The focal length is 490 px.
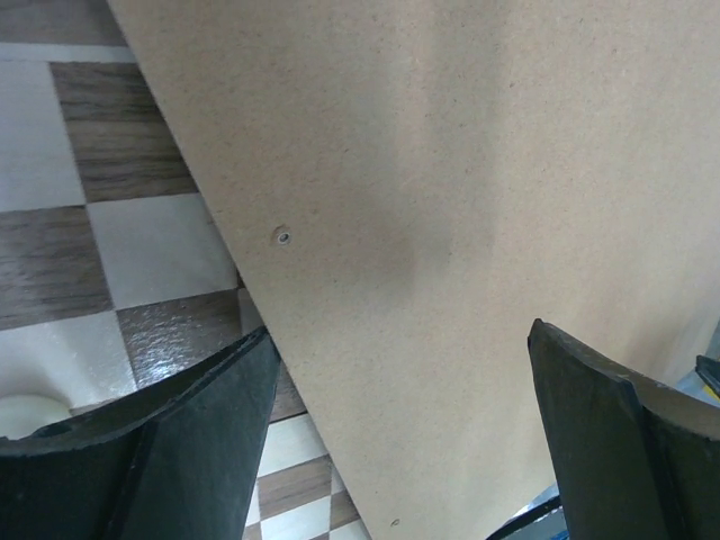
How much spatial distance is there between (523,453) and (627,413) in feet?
0.787

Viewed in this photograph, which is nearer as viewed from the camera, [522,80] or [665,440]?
[665,440]

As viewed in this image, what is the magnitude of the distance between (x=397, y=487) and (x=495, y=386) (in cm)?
6.7

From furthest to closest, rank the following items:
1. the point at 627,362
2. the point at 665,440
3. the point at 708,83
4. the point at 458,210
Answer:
the point at 627,362 > the point at 708,83 > the point at 458,210 > the point at 665,440

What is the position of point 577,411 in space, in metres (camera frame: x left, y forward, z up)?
(-0.048, 0.102, -0.031)

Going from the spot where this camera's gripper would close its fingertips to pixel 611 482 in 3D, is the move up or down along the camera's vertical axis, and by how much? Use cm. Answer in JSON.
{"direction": "down", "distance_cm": 2.0}

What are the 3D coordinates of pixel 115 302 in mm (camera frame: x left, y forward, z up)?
(62, 131, -8)

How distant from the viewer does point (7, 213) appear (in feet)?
0.367

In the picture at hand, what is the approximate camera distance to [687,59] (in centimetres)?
17.6

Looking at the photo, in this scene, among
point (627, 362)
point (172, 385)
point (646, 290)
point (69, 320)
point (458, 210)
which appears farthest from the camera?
point (627, 362)

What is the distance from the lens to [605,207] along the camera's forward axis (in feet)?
0.651

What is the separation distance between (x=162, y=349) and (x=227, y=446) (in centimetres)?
4.7

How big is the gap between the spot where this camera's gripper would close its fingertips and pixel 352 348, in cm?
2.6

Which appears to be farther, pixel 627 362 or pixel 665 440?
pixel 627 362

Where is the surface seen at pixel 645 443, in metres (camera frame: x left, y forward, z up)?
(-0.045, 0.072, -0.027)

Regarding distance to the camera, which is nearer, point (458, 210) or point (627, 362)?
point (458, 210)

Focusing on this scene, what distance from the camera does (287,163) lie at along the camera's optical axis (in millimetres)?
124

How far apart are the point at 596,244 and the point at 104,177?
0.624 feet

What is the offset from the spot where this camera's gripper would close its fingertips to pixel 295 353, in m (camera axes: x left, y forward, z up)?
(0.034, 0.008, -0.007)

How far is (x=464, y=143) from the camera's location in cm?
14.6

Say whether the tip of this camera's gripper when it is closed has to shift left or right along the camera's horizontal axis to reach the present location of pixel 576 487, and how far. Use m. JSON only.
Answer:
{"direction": "right", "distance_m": 0.034}

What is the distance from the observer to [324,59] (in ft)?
0.376

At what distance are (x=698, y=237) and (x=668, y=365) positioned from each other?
0.131 meters

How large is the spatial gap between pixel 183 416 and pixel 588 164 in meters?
0.163

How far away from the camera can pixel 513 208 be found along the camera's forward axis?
171 mm

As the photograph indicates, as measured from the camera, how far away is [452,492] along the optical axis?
26.5 centimetres

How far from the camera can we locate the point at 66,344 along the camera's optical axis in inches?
5.20
